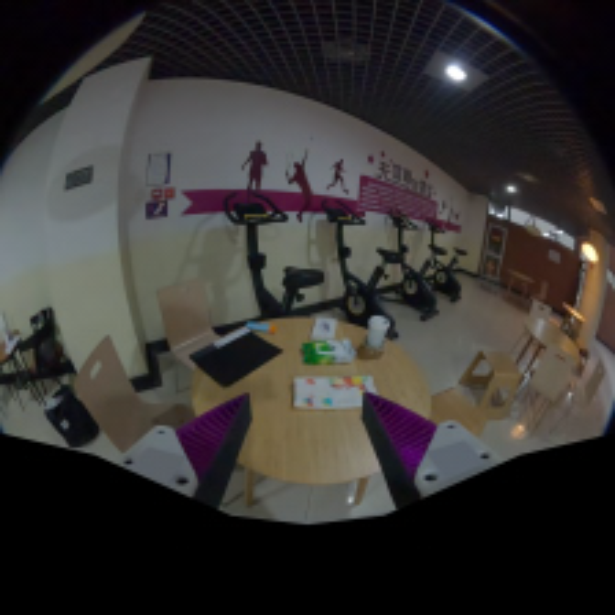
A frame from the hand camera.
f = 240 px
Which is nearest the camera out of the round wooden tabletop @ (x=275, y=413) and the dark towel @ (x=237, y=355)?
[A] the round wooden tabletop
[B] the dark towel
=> [A]
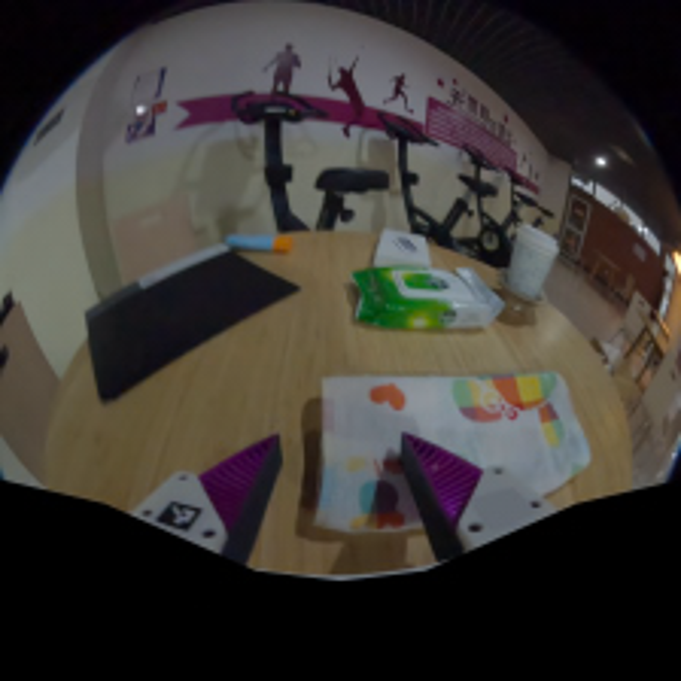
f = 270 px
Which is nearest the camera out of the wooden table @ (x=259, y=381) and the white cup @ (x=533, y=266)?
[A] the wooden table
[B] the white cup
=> [A]
